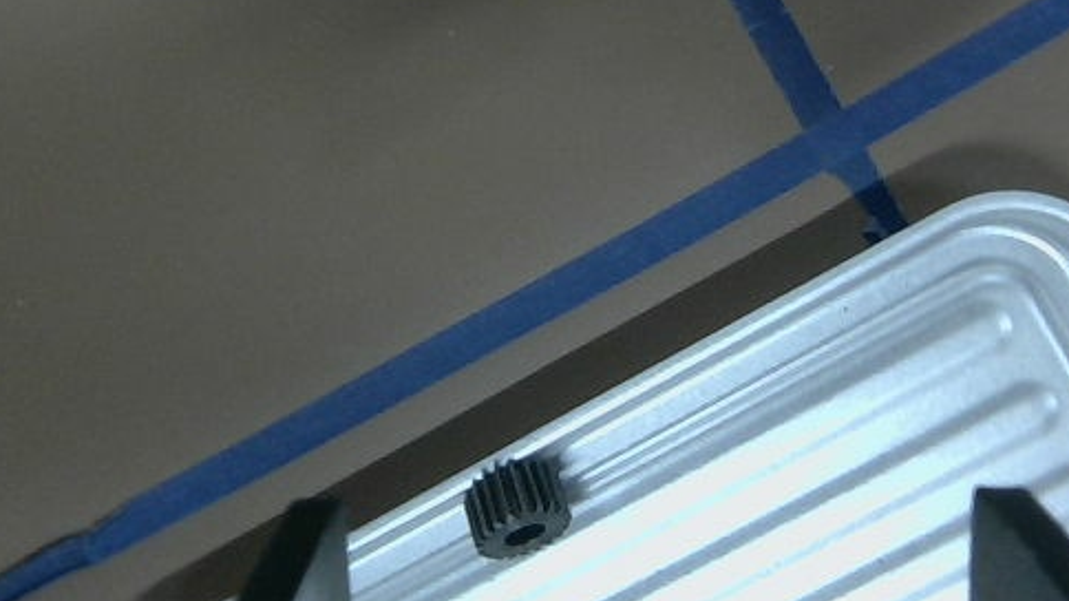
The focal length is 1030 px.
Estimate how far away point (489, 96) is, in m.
0.239
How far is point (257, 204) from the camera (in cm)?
24.5
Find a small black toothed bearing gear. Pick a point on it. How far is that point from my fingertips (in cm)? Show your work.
Where the fingertips would meet: pixel (652, 518), depth ≈ 16.0 cm
Small black toothed bearing gear: pixel (515, 502), depth ≈ 21.8 cm
Forward = object depth - fingertip depth = 21.8 - 16.0 = 5.8 cm
Right of the fingertips ≈ -2.5 cm
Down from the fingertips ≈ 1.8 cm
Straight-line distance = sqrt(forward^2 + right^2 + down^2) = sqrt(5.8^2 + (-2.5)^2 + 1.8^2) = 6.6 cm
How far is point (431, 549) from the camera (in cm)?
23.9
